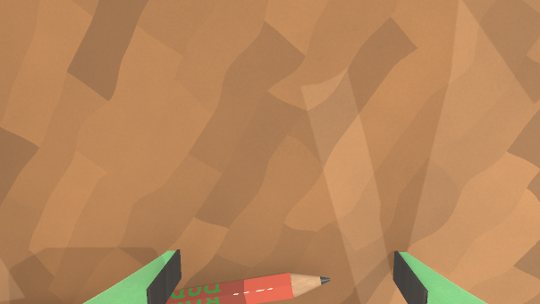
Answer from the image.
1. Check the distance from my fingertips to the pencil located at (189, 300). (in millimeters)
Estimated at 38 mm.
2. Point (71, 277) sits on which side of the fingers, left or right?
Left for point (71, 277).
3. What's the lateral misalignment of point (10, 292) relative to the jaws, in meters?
About 0.112 m to the left.
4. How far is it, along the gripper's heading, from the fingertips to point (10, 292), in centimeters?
Point (10, 292) is 0.7 cm ahead.
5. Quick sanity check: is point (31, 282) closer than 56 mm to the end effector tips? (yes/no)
No.
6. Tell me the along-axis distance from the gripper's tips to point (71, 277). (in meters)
0.006 m ahead.
